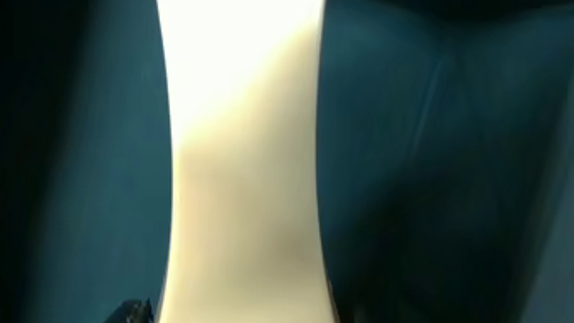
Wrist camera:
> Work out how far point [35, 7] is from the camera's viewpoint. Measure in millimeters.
Around 187 mm
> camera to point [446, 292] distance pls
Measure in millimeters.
Around 185 mm
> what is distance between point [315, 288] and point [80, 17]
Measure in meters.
Around 0.155 m
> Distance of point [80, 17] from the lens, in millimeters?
Around 192 mm
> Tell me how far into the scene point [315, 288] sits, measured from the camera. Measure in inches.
Around 3.2 in
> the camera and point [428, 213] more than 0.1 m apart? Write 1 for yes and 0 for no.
1
